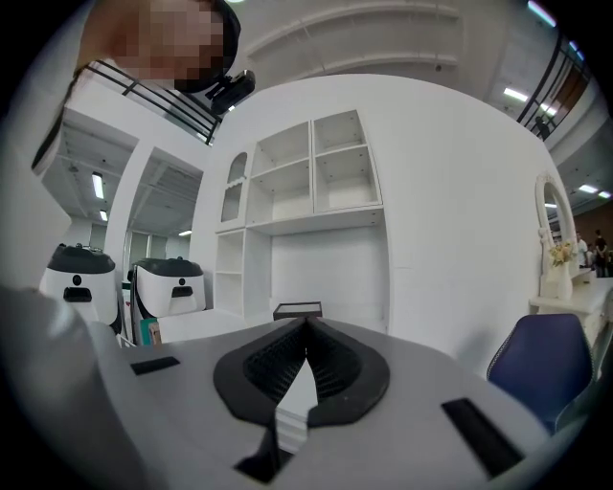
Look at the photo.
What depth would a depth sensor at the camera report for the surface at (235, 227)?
About 76.8cm
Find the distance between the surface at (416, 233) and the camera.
About 62.8cm
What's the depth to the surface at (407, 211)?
About 65.6cm
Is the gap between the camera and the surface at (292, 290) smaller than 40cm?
No
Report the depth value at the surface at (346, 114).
About 63.1cm
